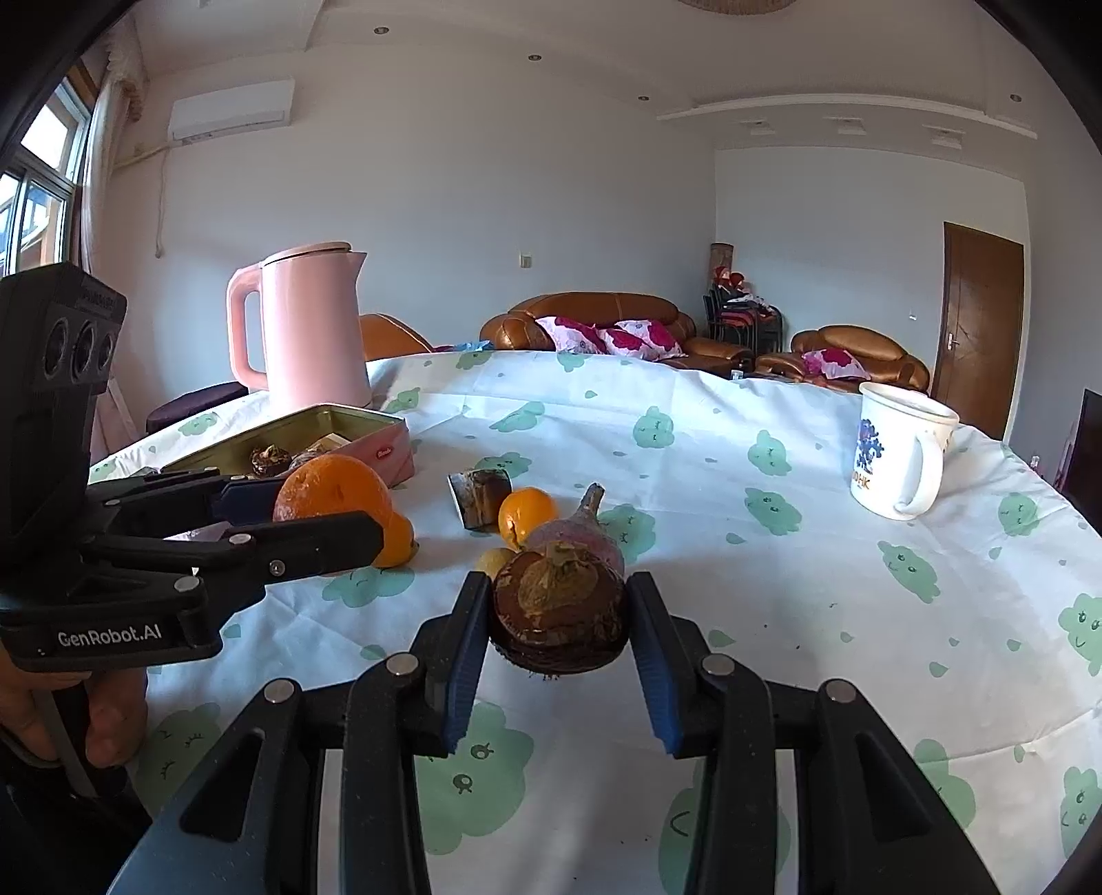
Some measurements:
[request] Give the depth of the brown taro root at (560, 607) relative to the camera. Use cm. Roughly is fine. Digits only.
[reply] 10
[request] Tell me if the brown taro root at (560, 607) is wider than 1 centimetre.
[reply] yes
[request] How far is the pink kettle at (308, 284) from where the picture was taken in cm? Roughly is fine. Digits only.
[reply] 39
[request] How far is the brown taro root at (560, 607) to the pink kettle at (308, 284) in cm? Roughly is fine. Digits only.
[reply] 47
